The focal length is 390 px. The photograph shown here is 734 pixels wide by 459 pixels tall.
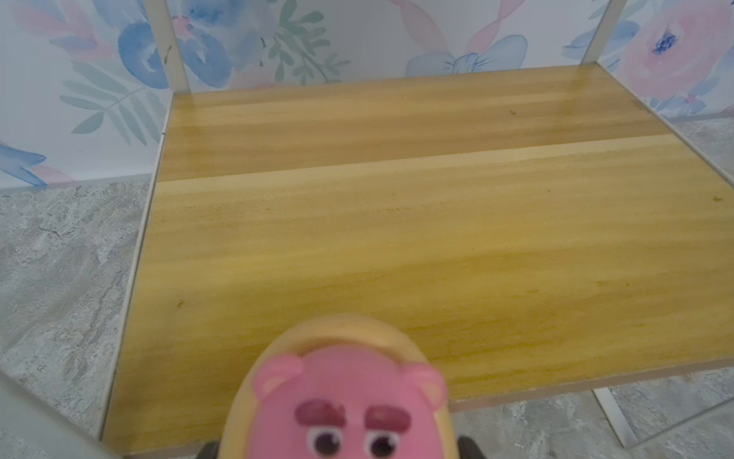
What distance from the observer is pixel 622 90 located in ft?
0.887

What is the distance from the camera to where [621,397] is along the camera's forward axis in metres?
0.312

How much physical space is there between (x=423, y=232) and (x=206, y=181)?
0.109 metres

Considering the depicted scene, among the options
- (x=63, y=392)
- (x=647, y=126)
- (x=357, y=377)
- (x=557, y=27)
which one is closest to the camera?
(x=357, y=377)

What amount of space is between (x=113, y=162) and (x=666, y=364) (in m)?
0.500

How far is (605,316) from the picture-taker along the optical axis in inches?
6.38

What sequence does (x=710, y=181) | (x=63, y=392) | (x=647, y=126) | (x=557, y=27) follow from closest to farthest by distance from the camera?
(x=710, y=181) → (x=647, y=126) → (x=63, y=392) → (x=557, y=27)

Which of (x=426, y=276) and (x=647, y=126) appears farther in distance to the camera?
(x=647, y=126)

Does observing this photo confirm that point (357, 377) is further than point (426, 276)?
No

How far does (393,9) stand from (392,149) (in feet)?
0.817

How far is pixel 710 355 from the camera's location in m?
0.156

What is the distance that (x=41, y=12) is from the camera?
322mm

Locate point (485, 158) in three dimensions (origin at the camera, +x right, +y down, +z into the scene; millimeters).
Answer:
(62, -35, 217)

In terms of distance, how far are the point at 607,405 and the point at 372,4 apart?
0.382m

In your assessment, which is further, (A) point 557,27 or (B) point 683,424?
(A) point 557,27

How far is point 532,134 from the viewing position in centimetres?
23.3

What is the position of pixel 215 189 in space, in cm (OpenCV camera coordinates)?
(-7.6, -1.8, 18.9)

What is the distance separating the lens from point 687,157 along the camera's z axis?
0.230 meters

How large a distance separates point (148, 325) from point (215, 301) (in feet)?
0.082

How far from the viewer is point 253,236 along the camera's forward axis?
0.566 feet

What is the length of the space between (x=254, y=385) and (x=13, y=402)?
0.166ft

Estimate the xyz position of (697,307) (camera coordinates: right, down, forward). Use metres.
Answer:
(0.131, 0.029, 0.168)

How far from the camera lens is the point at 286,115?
0.756 ft
